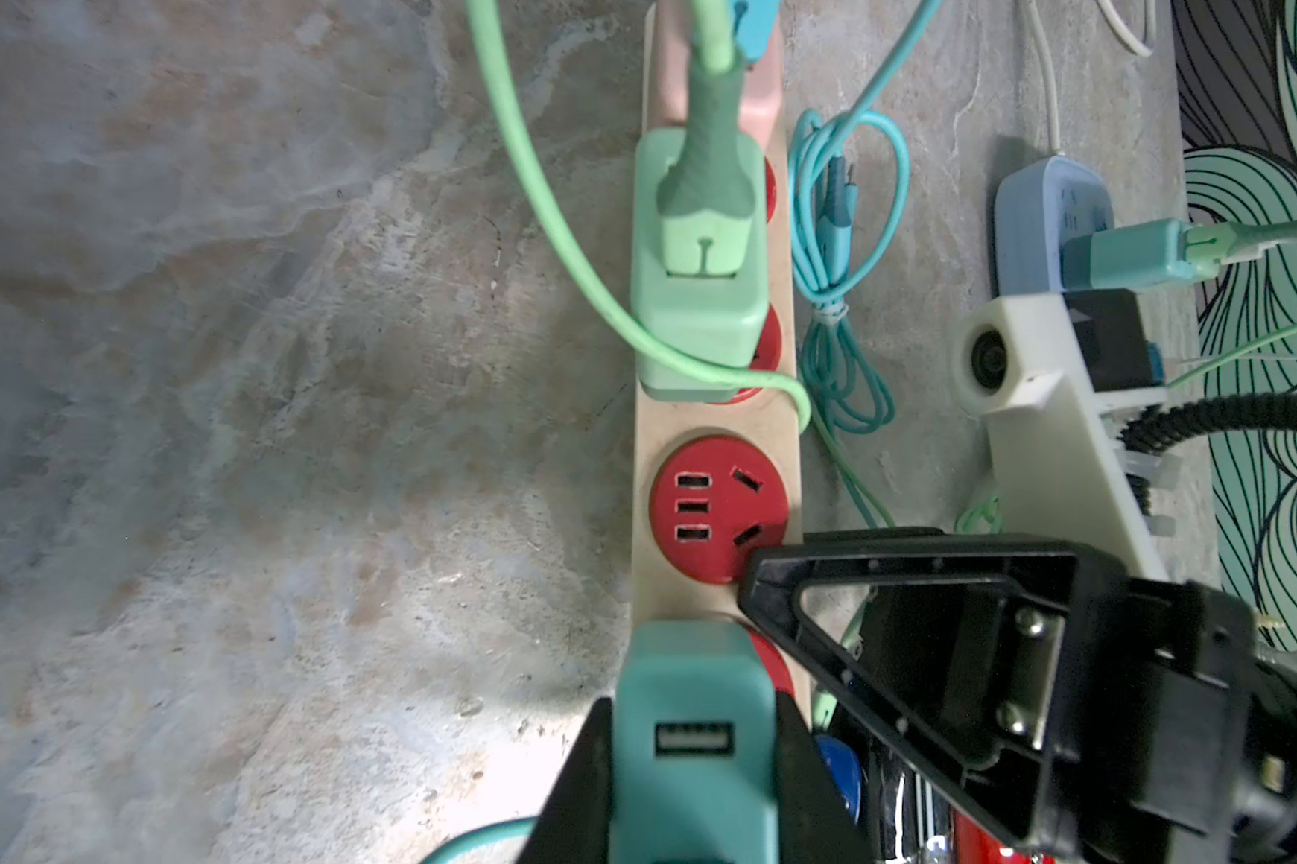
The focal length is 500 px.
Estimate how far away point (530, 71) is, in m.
0.166
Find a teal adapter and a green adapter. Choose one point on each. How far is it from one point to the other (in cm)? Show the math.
Teal adapter: pixel (693, 718), depth ≈ 8.2 cm
Green adapter: pixel (703, 311), depth ≈ 9.5 cm
Gap in the image plane ≈ 6.5 cm
Depth gap = 9.5 - 8.2 = 1.3 cm
Total distance = sqrt(gap in the image plane^2 + depth gap^2) = sqrt(6.5^2 + 1.3^2) = 6.6 cm
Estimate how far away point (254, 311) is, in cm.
13.0
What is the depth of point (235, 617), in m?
0.127
